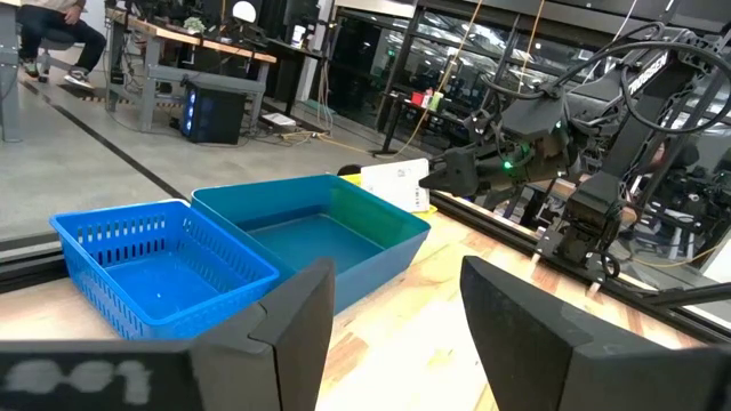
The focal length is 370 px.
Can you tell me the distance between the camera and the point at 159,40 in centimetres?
264.6

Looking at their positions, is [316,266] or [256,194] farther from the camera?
[256,194]

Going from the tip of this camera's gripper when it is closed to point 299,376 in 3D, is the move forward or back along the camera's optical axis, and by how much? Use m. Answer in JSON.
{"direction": "back", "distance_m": 0.040}

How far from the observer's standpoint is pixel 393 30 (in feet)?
14.095

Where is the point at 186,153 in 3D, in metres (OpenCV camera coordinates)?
(-1.436, -0.442, 2.923)

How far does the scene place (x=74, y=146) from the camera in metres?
2.440

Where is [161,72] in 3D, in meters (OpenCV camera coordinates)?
(-1.551, -1.029, 2.760)

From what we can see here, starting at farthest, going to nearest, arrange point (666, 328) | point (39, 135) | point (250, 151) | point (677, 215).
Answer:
point (250, 151) → point (39, 135) → point (677, 215) → point (666, 328)

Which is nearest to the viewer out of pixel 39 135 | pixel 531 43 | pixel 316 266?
pixel 316 266

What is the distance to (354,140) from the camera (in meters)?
4.628

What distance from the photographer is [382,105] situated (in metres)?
4.487

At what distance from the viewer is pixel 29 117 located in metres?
2.666

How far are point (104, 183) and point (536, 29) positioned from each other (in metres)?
4.116

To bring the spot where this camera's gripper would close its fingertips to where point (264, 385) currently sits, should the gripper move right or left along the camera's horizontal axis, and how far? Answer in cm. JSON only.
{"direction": "left", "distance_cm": 2.5}

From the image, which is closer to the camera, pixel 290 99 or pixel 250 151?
pixel 250 151

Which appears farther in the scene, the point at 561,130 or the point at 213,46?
the point at 213,46

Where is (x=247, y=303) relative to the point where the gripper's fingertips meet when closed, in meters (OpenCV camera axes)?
(-0.103, 0.054, 0.176)

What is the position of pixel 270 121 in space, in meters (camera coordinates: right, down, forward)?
(-1.012, -0.907, 3.828)

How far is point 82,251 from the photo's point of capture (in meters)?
0.249

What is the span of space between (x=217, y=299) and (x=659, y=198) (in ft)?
9.075

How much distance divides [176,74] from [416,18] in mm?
2655

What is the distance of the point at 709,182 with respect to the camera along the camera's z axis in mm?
1792

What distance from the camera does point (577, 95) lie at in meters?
0.477

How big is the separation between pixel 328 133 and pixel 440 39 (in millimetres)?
1686

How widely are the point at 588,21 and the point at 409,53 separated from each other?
1.876m

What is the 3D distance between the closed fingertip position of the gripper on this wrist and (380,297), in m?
0.334

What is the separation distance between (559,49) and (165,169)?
12.775 feet
